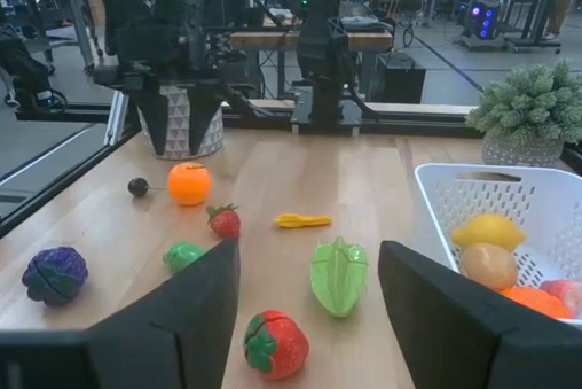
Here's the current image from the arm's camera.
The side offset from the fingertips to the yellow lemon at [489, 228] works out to 19 cm right.
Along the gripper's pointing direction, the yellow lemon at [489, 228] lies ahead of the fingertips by 22 cm.
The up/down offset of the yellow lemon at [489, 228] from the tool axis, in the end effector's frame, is 9 cm down.
